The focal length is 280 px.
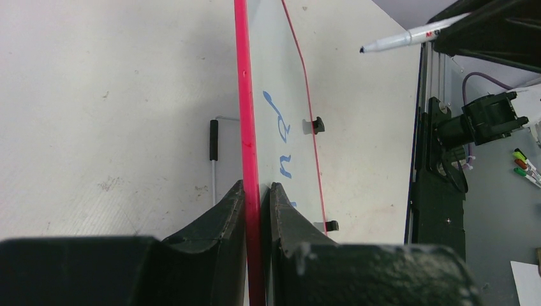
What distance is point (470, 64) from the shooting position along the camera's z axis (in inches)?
30.14

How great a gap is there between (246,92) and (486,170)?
0.773 meters

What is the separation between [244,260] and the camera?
119 millimetres

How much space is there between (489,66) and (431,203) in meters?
0.517

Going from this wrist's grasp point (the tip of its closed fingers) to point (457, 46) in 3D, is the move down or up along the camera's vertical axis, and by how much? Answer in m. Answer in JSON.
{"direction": "up", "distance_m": 0.087}

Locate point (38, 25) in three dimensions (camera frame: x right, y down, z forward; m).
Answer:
(-0.249, -0.141, 0.295)

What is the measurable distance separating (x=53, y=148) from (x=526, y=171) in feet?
3.495

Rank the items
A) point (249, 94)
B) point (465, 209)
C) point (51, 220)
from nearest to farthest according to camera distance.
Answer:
point (249, 94)
point (51, 220)
point (465, 209)

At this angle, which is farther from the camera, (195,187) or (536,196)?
(536,196)

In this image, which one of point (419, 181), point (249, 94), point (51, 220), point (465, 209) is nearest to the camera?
point (249, 94)

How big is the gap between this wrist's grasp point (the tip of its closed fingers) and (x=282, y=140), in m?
0.054

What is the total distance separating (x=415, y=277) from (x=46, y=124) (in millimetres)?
344

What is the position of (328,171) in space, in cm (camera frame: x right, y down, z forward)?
(9.3, 2.4, 43.1)

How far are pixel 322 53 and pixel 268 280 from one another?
0.473 m

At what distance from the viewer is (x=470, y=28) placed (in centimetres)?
16.5

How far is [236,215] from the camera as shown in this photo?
0.319ft

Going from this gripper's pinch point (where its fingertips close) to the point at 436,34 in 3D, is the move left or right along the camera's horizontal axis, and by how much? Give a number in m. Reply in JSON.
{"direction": "right", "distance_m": 0.112}

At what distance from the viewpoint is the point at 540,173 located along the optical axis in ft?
2.688

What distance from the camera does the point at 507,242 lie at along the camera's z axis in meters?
0.627

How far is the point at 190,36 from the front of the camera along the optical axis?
0.381m

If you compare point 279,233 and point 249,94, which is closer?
point 279,233

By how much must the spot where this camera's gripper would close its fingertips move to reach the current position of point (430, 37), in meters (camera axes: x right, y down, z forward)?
(0.109, -0.094, 0.026)

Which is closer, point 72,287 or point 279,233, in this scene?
point 72,287

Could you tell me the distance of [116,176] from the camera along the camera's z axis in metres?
0.290

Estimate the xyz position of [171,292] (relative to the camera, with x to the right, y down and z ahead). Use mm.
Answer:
(-16, 22, 44)

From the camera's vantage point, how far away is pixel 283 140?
0.643 feet

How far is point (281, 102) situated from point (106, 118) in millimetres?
210
